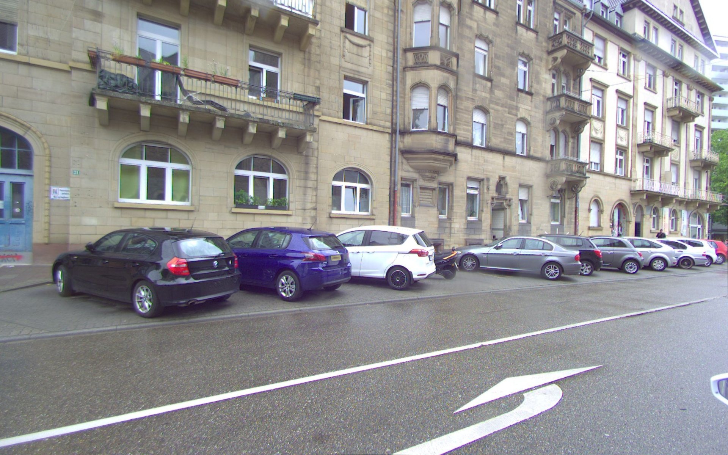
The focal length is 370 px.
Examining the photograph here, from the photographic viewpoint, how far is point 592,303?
324 inches

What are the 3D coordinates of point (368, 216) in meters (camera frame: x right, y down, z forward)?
(0.08, -0.58, 16.21)

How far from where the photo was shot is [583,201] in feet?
83.0

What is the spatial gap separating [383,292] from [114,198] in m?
8.38

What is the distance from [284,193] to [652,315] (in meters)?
11.3

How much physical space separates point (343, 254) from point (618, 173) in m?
27.3

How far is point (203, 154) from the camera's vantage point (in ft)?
40.1

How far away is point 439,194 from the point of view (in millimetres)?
19403

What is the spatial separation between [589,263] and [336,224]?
10.0m

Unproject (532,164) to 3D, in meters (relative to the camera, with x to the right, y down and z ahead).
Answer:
(9.83, -3.77, 22.17)

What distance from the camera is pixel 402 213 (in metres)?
17.5

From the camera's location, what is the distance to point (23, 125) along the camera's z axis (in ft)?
33.4

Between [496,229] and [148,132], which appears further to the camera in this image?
[496,229]

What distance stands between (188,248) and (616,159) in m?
31.9

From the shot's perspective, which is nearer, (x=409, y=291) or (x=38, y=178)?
(x=409, y=291)

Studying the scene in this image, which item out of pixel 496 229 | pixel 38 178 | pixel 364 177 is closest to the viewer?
pixel 38 178

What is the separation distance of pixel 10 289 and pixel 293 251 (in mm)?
5815

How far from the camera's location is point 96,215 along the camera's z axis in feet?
35.3

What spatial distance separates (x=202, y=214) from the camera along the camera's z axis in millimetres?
12257

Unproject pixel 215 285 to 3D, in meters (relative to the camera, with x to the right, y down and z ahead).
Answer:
(-2.70, 0.95, 6.66)

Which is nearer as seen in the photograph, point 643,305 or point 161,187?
point 643,305

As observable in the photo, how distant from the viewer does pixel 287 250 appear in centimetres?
787

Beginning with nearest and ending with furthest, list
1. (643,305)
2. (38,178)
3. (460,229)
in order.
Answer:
1. (643,305)
2. (38,178)
3. (460,229)
